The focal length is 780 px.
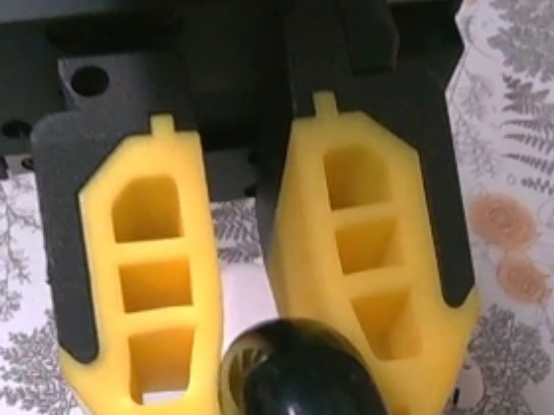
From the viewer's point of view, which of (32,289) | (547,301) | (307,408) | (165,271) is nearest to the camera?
(307,408)

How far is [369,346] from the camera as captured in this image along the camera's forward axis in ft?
0.42

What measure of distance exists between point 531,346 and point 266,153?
277 millimetres

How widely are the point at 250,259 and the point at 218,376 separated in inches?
10.90

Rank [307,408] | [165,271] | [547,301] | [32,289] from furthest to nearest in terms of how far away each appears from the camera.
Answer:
[547,301]
[32,289]
[165,271]
[307,408]

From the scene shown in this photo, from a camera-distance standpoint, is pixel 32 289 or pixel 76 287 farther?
pixel 32 289

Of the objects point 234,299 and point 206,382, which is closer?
point 206,382

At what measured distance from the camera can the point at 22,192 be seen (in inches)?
15.58

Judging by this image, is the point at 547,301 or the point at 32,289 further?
the point at 547,301

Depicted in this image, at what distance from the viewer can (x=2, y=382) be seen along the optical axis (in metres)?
0.33

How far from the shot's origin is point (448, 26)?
0.512 feet

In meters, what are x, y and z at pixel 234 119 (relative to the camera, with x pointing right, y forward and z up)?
(-0.009, 0.157, 0.018)

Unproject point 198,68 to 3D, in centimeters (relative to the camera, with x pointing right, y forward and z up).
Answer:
(-1.4, 13.9, 2.5)

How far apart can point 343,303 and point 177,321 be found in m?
0.03

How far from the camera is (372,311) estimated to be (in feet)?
0.41

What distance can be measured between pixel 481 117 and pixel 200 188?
0.41 metres

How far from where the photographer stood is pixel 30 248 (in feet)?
1.23

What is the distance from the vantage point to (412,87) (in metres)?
0.13

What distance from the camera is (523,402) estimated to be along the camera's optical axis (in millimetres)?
365

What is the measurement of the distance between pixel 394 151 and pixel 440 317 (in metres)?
0.03

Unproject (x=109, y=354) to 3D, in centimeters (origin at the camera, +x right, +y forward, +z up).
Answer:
(-2.5, 11.3, -2.2)

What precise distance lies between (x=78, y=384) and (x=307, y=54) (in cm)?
6.3

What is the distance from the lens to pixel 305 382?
0.10 meters
